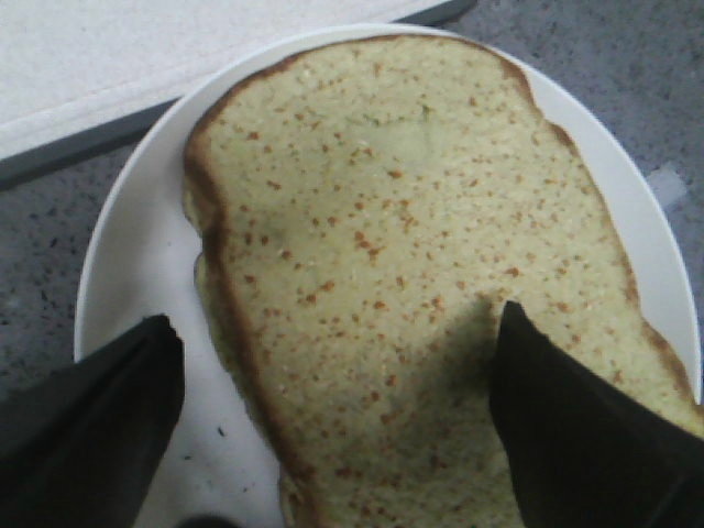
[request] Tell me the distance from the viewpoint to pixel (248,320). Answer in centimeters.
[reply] About 12.3 cm.
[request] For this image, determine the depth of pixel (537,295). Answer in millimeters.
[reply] About 138 mm.
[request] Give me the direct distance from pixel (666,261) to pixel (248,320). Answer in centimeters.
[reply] About 14.1 cm.
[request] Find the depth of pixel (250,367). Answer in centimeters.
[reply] About 12.3 cm.
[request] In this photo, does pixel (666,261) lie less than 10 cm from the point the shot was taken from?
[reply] No.
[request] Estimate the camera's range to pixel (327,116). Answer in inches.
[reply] About 5.2 in.
